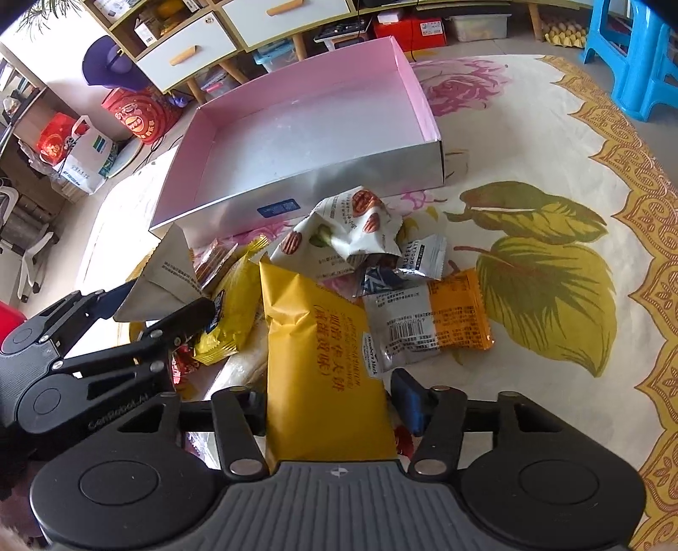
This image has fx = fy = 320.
The nearer to the camera, of the point at <351, 69> and the point at <380, 411>, is the point at <380, 411>.
Straight-line distance, the point at <380, 411> to the point at <488, 531>: 3.3 in.
The depth of the point at <488, 531> is 1.4 in.
